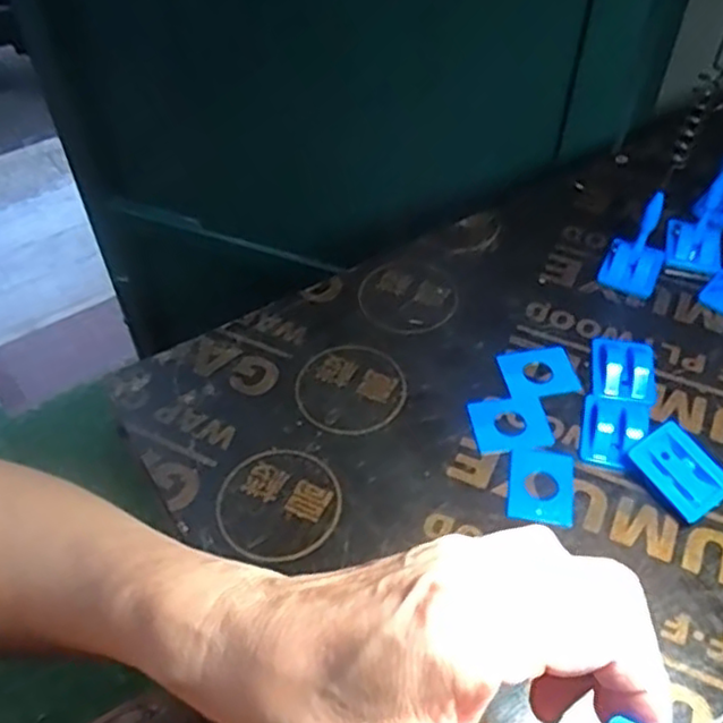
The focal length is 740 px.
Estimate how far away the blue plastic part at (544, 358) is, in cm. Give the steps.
Edge pixels: (503, 378), (573, 368)
Real span ≈ 4.1 cm
Span in the image = √((573 − 503)² + (378 − 368)²) = 71 px
Distance = focal length × real span / span in the image = 740 × 4.1 / 71 = 42.7 cm
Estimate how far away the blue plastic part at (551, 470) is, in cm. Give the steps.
Edge pixels: (542, 449), (542, 523)
Real span ≈ 3.8 cm
Span in the image = 523 − 449 = 74 px
Distance = focal length × real span / span in the image = 740 × 3.8 / 74 = 38.0 cm
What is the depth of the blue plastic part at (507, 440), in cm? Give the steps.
Edge pixels: (471, 425), (550, 425)
Real span ≈ 4.4 cm
Span in the image = 550 − 471 = 79 px
Distance = focal length × real span / span in the image = 740 × 4.4 / 79 = 41.2 cm
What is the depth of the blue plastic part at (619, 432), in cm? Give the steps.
Edge pixels: (622, 399), (612, 469)
Real span ≈ 3.8 cm
Span in the image = √((622 − 612)² + (469 − 399)²) = 71 px
Distance = focal length × real span / span in the image = 740 × 3.8 / 71 = 39.6 cm
